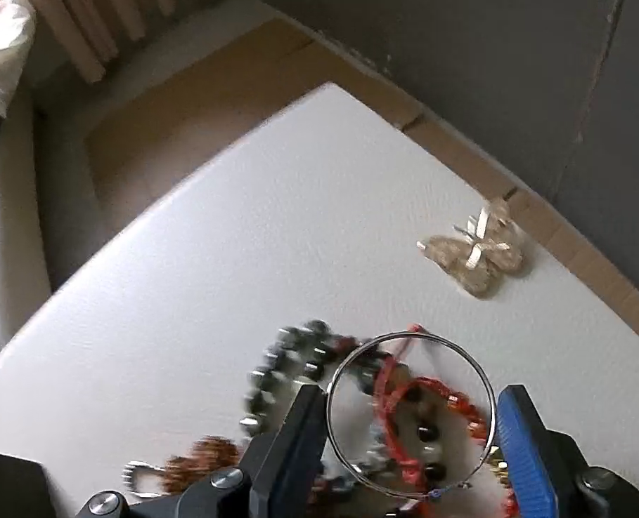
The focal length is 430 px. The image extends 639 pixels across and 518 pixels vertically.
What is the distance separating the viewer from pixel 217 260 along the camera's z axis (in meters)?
0.200

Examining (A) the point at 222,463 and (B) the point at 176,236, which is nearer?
(A) the point at 222,463

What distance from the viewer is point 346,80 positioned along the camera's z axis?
3.084 feet

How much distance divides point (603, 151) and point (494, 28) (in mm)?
242

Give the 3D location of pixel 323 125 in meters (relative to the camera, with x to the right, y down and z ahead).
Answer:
(0.000, -0.072, 0.225)

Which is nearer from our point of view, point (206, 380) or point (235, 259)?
point (206, 380)

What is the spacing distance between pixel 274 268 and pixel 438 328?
7.5 centimetres

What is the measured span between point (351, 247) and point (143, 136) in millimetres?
1011

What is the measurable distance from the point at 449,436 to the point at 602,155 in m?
0.532

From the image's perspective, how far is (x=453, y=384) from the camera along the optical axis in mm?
146

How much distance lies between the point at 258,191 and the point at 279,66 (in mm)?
940

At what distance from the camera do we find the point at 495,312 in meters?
0.155

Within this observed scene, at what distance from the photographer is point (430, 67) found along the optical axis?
2.431 feet

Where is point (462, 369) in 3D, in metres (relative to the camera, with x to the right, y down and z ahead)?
(0.052, 0.041, 0.148)

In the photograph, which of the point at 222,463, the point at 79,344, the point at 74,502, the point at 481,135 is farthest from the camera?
the point at 481,135

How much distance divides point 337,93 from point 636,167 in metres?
0.446

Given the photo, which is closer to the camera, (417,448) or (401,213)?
(417,448)

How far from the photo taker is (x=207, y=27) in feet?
4.152

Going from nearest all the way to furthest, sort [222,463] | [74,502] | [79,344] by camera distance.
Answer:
[222,463] < [74,502] < [79,344]

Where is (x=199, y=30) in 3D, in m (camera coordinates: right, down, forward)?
(-0.431, -0.752, 1.264)

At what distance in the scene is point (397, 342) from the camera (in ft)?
0.523

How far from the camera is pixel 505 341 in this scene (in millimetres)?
148

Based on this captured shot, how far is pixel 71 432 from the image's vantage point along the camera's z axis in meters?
0.177
